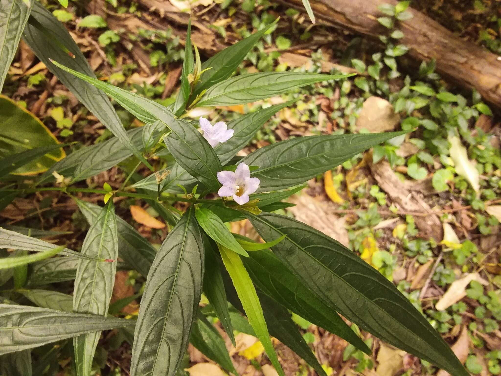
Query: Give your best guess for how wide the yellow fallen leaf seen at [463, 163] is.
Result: 2 cm
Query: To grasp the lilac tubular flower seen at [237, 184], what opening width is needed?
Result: 2 cm
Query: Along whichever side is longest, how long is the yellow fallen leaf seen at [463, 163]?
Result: 8 cm
